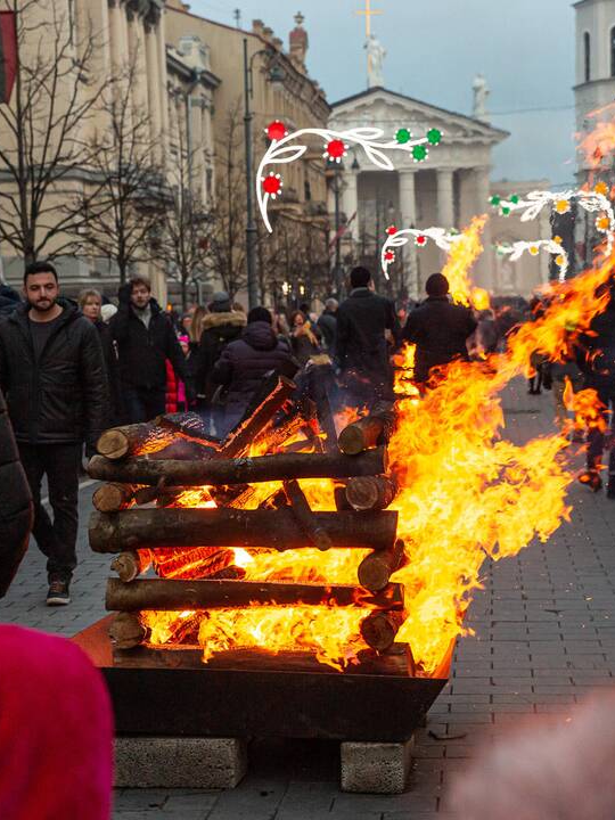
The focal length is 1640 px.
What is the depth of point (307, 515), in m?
5.72
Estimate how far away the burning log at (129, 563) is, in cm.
591.4
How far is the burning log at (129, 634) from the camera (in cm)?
591.0
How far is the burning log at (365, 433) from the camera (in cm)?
569.9
